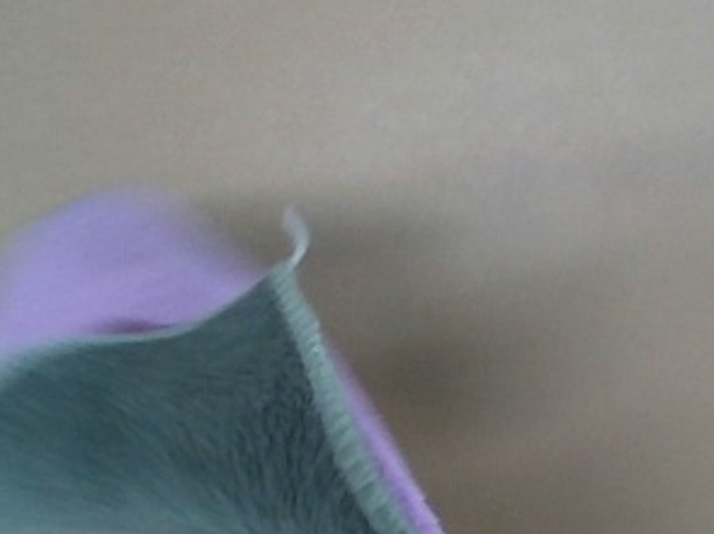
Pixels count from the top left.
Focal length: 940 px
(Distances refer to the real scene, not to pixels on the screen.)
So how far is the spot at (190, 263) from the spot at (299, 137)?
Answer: 9 cm
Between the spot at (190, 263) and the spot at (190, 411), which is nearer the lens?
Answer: the spot at (190, 411)
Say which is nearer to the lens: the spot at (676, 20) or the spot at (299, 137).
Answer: the spot at (299, 137)
